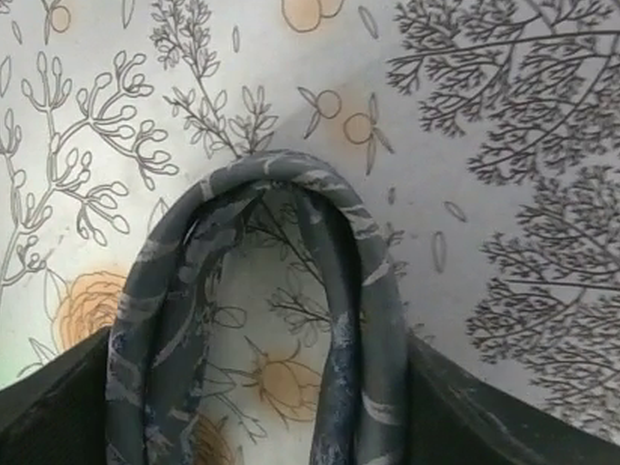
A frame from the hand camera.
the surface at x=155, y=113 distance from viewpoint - 0.167 meters
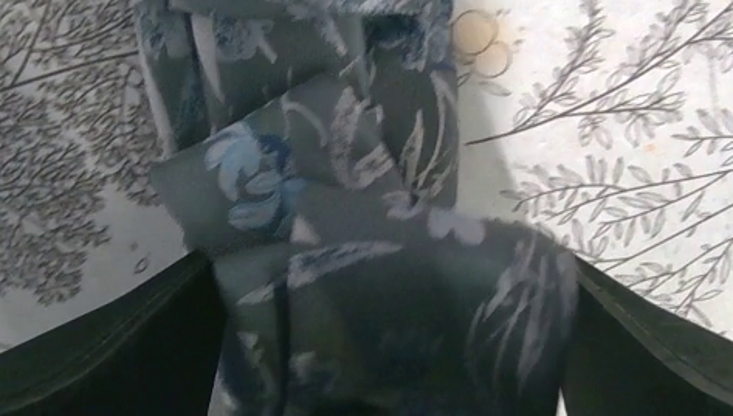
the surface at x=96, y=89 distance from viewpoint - 0.140 meters
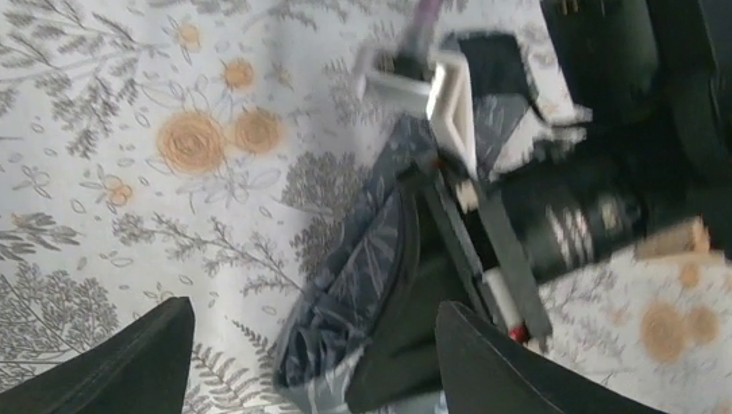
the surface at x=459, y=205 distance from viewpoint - 0.248 meters
